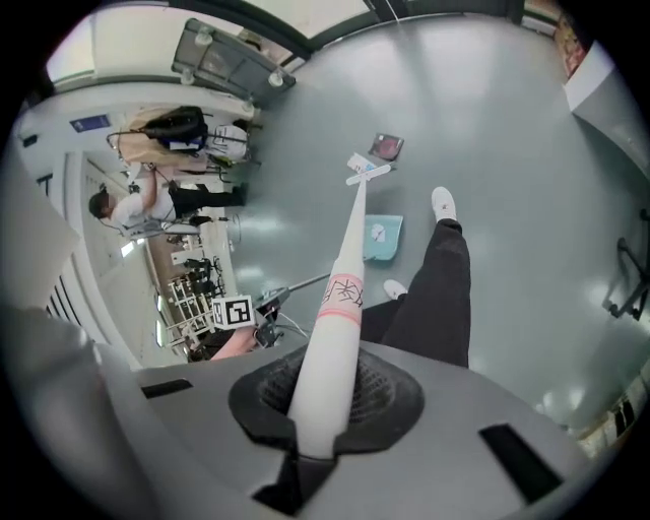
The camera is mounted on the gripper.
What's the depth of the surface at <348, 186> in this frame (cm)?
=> 97.5 centimeters
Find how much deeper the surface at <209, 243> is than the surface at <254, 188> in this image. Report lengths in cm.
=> 306.8 centimeters
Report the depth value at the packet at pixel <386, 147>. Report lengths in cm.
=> 75.9 centimeters
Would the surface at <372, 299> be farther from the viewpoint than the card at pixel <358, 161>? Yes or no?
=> yes
